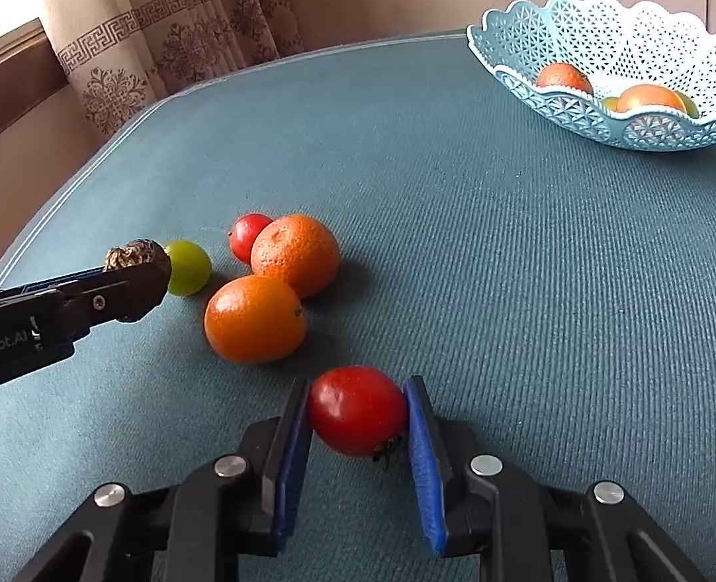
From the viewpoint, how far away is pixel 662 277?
139 mm

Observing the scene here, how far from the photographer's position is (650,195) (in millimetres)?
170

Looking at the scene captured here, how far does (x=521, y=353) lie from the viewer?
140mm

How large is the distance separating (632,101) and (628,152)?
48 millimetres

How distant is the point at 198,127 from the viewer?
0.390 meters

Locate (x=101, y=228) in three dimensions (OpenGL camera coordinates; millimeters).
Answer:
(-221, 53, -298)

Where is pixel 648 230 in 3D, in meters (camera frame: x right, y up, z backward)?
(0.139, 0.028, -0.156)

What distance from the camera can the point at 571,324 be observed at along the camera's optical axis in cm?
14.1

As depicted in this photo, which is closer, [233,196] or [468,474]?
[468,474]

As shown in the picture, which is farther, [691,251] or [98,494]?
[691,251]

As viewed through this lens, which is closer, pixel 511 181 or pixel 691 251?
pixel 691 251

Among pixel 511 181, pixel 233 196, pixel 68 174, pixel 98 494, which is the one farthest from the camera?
pixel 68 174

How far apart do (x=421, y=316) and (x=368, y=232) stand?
62mm

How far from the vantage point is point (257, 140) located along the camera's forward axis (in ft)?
1.050

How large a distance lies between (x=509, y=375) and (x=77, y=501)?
199mm

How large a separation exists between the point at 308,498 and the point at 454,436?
66mm

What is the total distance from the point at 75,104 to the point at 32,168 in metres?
0.161

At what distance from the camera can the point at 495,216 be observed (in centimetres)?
18.9

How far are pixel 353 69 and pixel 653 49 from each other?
11.98 inches

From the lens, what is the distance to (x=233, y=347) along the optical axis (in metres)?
0.148

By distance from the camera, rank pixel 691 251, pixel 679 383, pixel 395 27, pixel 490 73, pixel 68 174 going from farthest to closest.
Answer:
pixel 395 27 → pixel 68 174 → pixel 490 73 → pixel 691 251 → pixel 679 383

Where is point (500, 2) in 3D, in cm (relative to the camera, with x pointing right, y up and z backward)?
(47.8, 96.3, -104.5)

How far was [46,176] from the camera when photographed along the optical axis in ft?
1.773
